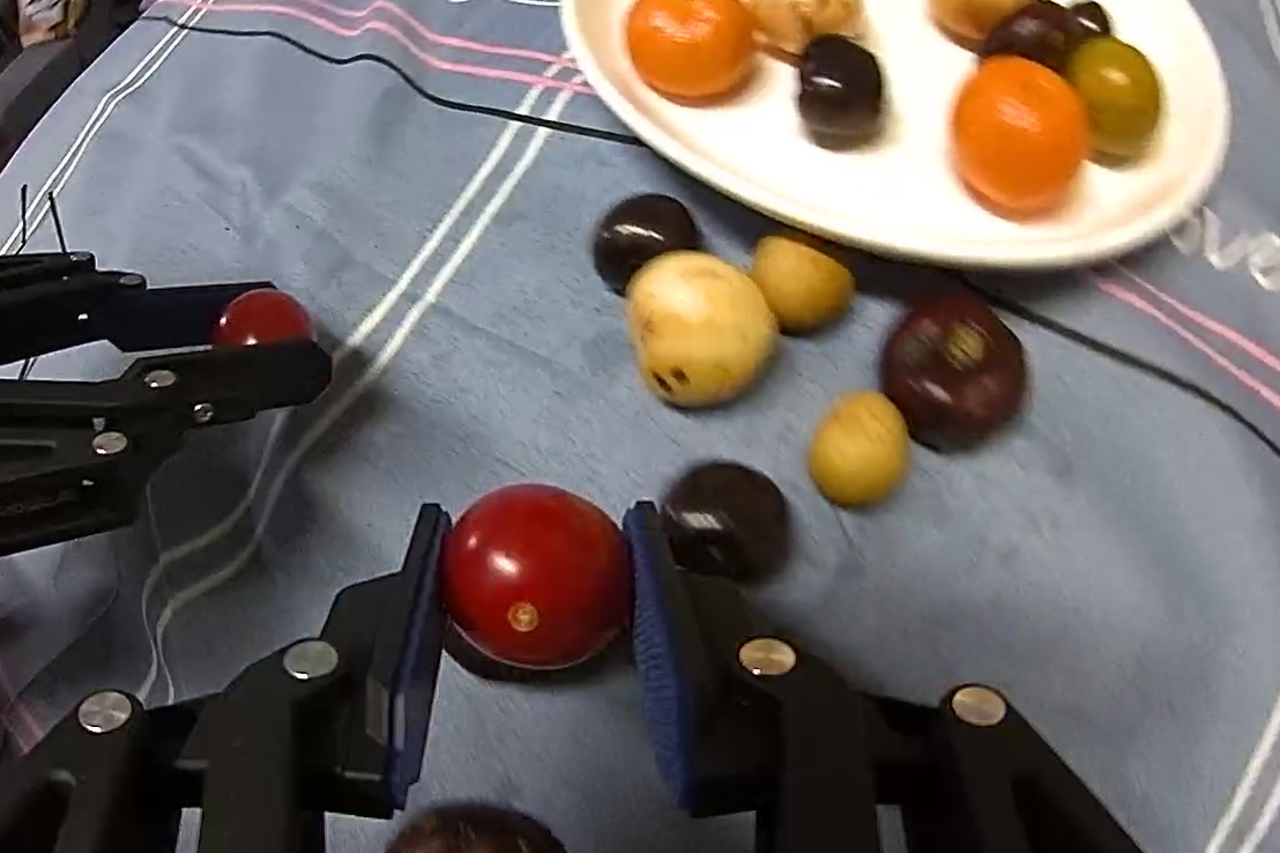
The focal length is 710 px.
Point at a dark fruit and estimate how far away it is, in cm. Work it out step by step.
Location: (638, 228)
Edges: (594, 262), (686, 209)
Apparent span = √((686 − 594)² + (262 − 209)²) = 106 px
Physical span ≈ 3.1 cm
Distance from the camera = focal length × physical span ÷ apparent span = 710 × 3.1 ÷ 106 = 20.8 cm
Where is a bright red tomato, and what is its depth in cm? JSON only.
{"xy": [535, 562], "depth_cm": 10.0}
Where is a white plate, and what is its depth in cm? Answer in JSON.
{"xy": [894, 197], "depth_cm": 19.6}
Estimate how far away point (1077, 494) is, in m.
0.14
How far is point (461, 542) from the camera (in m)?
0.10
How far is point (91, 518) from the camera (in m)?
0.12
